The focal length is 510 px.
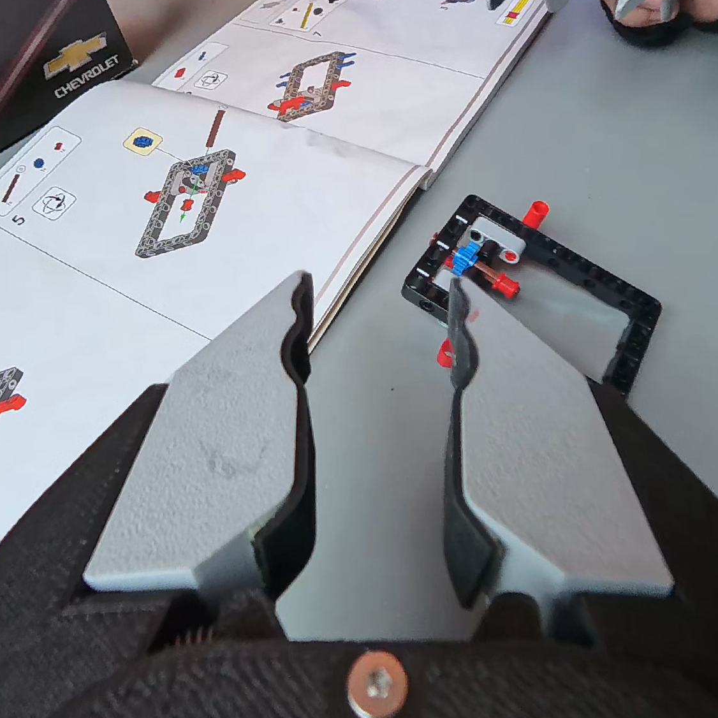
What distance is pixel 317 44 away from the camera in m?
0.317

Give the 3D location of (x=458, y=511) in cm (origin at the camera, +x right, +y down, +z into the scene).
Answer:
(1.4, 2.1, 7.3)

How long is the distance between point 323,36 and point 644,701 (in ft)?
1.209

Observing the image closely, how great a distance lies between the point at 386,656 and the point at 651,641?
1.18 inches

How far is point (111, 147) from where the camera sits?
0.865ft

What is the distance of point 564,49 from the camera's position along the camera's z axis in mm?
299

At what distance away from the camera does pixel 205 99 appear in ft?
0.928

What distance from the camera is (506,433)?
0.273 ft

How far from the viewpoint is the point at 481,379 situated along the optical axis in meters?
0.094

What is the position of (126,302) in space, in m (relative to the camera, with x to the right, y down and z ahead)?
(-0.099, -0.026, 0.225)

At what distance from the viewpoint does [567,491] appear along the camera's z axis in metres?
0.074

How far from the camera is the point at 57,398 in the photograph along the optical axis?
0.671 feet

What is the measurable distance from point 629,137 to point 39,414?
29.9 centimetres

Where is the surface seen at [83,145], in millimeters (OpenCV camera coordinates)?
(-141, -111, 264)

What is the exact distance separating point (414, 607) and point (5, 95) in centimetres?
32.8

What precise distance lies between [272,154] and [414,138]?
0.074 metres

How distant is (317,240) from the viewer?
22.7cm
